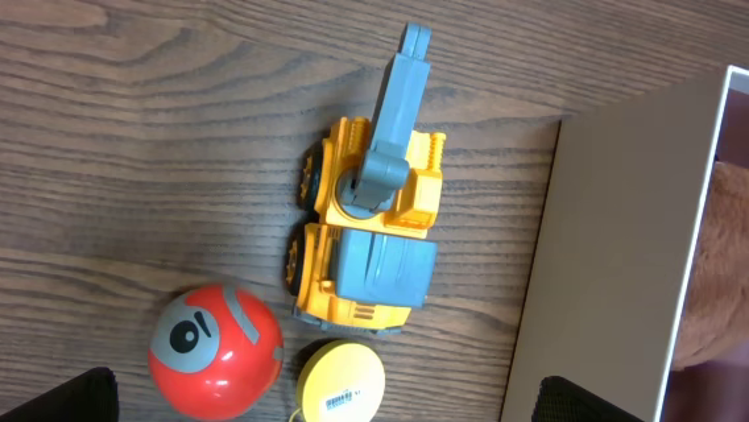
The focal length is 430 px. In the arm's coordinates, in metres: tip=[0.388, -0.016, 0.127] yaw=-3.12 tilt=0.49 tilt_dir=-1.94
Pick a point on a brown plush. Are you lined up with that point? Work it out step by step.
Brown plush: at (715, 321)
Where the gripper would land: (277, 299)
Offset right in the picture ≈ 0.181 m
Offset up in the picture ≈ -0.001 m
Picture right, in the arm's axes = (cos(yaw), sin(yaw)) = (cos(-3.12), sin(-3.12)) = (-1.000, -0.022)
Picture up, in the arm's axes = (-sin(yaw), cos(yaw)) = (0.022, -1.000)
Move = offset right × picture right + offset up × picture up = 0.181 × (-1.000, -0.022) + (-0.001) × (0.022, -1.000) = (-0.181, -0.003) m
New position = tip + move = (0.388, -0.016) + (-0.181, -0.003) = (0.207, -0.019) m
Length of the move = √((-0.181)² + (-0.003)²) = 0.181 m
Lined up (within 0.02 m)? 0.181 ≥ 0.02, so no
